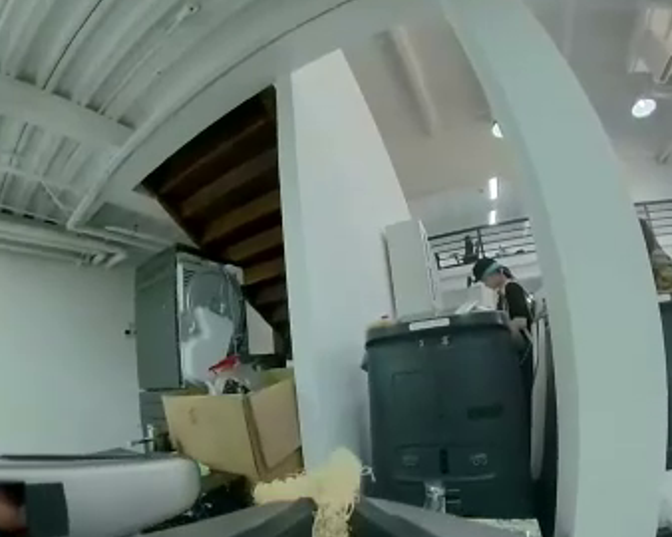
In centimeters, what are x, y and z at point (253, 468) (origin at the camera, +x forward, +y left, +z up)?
(80.6, 27.4, -63.4)

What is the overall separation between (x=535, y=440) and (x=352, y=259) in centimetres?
120.0

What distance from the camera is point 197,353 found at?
156.2 cm

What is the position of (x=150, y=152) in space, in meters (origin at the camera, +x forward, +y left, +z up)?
(1.816, 1.183, 0.813)

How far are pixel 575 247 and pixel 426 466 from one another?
2.538 ft

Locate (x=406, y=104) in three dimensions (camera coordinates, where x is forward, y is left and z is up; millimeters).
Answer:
(3803, -882, 2128)

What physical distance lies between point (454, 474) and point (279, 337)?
256.0cm

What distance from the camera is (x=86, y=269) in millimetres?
2712

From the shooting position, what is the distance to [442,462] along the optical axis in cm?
80.2

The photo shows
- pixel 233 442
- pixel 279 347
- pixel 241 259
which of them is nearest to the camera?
pixel 233 442

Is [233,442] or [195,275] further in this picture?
[195,275]

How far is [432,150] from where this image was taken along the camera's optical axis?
4636 millimetres

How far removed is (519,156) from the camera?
736mm

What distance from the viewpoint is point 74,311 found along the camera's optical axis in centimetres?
246.0

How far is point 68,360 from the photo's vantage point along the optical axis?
223.1 cm

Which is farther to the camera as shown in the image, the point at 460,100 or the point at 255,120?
the point at 460,100

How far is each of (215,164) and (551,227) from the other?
2072mm

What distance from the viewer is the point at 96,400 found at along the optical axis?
7.571 feet

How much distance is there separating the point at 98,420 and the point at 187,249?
2.186 m

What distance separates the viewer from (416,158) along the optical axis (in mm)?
4712

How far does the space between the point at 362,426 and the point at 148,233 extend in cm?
279.4

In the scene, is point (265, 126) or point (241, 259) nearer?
point (265, 126)

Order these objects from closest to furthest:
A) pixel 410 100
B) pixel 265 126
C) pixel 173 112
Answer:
pixel 173 112 < pixel 265 126 < pixel 410 100
